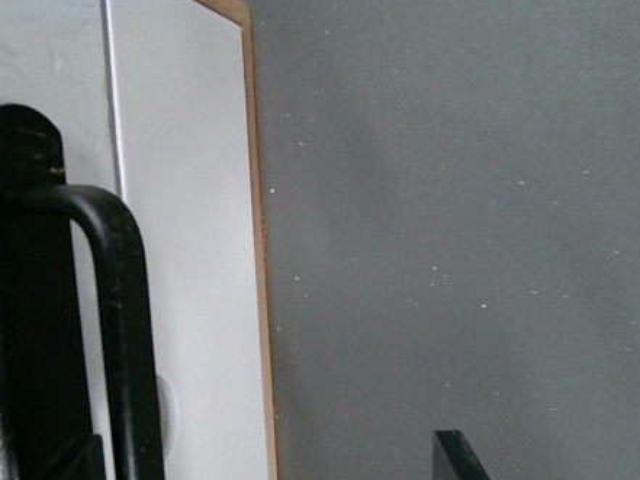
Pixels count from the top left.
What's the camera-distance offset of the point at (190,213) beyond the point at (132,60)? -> 0.036 m
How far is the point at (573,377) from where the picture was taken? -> 0.260 m
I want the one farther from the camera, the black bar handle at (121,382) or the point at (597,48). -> The point at (597,48)
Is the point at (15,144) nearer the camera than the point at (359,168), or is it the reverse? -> The point at (15,144)
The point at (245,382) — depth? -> 0.279 m
